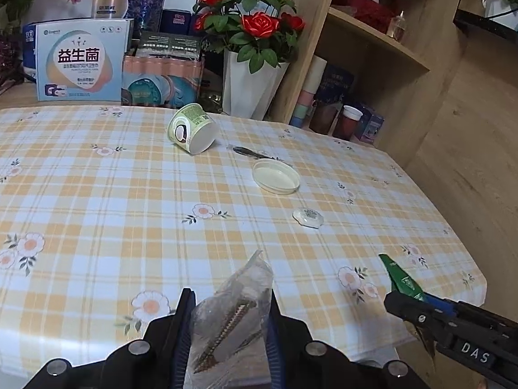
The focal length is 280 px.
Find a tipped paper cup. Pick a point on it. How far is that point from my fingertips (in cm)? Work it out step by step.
Where the fingertips would meet: pixel (225, 296), depth ~ 13.1 cm
Tipped paper cup: pixel (192, 129), depth ~ 44.2 cm
Ahead = object depth - fingertip depth = 44.2 - 13.1 = 31.1 cm
Right of the fingertips ~ -5.6 cm
Down from the fingertips ~ -19.1 cm
Straight-line distance = sqrt(ahead**2 + right**2 + down**2) = sqrt(31.1**2 + (-5.6)**2 + (-19.1)**2) = 36.9 cm
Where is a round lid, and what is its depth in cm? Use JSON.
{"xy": [276, 177], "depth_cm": 50.0}
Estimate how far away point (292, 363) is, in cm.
7.2
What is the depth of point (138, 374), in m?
0.066
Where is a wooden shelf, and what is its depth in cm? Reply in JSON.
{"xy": [377, 36], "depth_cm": 52.8}
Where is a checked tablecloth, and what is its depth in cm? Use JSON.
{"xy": [92, 204], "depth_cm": 34.9}
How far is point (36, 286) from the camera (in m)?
0.244
